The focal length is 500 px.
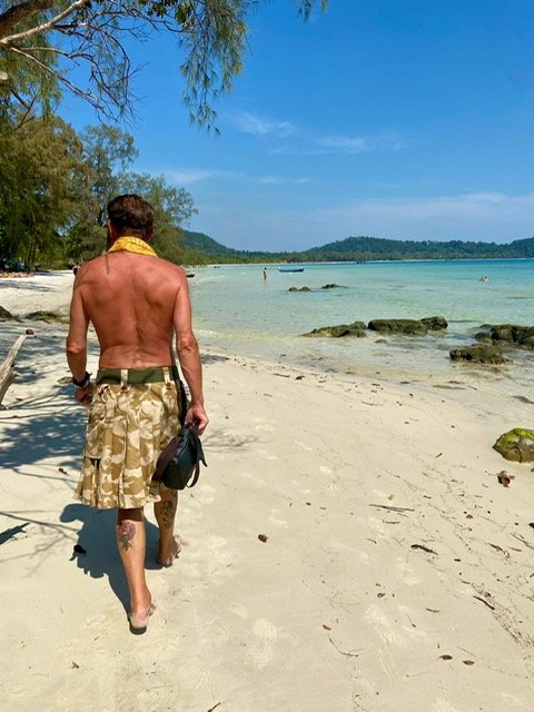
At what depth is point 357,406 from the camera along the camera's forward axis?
7.33 metres

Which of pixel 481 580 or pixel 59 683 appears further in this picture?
pixel 481 580

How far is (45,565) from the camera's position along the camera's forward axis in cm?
285

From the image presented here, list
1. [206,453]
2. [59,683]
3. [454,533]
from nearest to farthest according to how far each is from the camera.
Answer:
[59,683] → [454,533] → [206,453]

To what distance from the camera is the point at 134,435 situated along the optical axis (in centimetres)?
233

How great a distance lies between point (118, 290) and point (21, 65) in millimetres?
6202

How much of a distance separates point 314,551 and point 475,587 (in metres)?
1.01

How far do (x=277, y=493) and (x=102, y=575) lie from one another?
5.50ft

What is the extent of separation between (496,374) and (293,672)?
10378mm

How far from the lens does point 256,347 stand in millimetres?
14422

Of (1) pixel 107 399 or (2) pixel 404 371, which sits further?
(2) pixel 404 371

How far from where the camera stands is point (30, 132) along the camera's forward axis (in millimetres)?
28188

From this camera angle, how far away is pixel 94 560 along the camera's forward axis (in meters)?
2.95

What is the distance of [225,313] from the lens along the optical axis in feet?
80.1

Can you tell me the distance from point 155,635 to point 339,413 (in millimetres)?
4737

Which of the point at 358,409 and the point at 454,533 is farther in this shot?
the point at 358,409

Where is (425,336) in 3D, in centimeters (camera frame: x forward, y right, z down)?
(1805, 574, -71)

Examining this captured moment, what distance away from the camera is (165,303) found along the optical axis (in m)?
2.32

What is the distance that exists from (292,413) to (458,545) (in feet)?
10.5

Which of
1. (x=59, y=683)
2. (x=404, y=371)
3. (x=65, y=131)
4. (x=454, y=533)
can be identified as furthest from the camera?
(x=65, y=131)

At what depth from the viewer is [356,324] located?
19.0 meters

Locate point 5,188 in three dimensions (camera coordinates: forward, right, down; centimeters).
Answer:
(2572, -1352, -864)

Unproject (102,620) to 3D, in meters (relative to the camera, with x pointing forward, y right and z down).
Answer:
(2.47, -0.81, 1.31)
